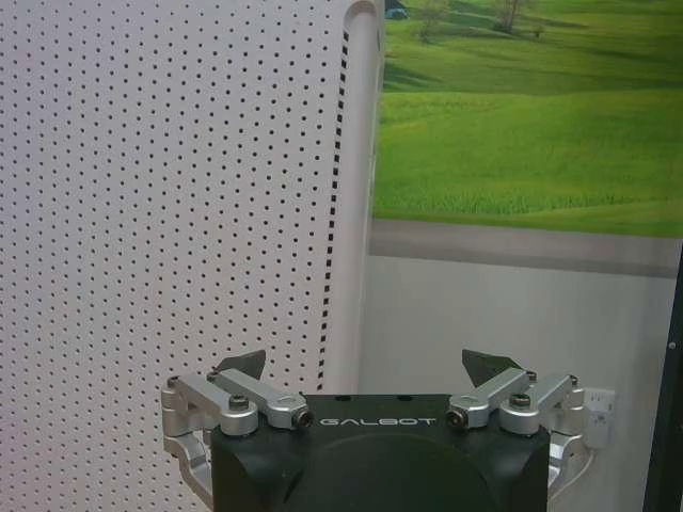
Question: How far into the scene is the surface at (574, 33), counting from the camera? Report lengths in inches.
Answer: ~34.1 inches.

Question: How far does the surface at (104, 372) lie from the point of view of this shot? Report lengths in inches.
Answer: ~20.2 inches.

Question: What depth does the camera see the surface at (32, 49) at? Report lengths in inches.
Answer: ~19.1 inches.

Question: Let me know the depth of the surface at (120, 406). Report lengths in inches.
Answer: ~20.3 inches.

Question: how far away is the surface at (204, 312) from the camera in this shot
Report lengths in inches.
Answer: ~19.1 inches.

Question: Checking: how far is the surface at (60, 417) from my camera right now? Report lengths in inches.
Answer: ~20.8 inches.

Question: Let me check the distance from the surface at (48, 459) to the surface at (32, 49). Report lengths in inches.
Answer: ~19.7 inches.

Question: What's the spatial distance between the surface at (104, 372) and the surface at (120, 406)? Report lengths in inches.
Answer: ~1.8 inches.

